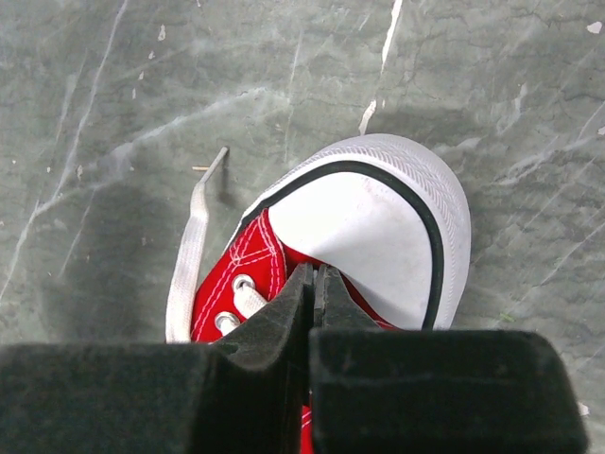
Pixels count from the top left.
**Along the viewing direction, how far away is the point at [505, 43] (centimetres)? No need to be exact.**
Its depth is about 14 cm.

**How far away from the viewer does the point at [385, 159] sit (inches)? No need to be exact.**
Estimated at 5 in.

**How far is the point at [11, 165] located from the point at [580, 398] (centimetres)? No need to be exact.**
About 30 cm, straight-line.

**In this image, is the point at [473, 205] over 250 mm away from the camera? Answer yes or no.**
no

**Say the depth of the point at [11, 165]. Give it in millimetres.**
231 mm or so.

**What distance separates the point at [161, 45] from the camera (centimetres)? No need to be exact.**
It's 19 cm away.

